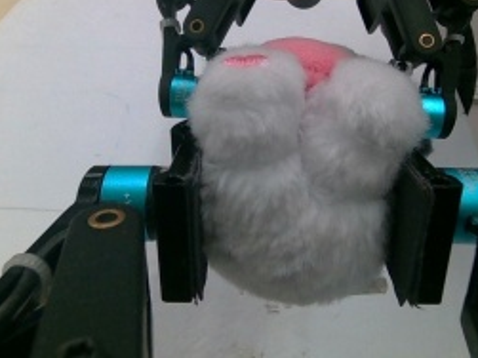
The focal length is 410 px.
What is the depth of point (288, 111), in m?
0.080
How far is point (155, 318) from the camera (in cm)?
25.1
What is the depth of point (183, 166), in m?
0.081
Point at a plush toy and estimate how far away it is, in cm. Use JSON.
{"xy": [307, 119], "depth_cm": 8.2}
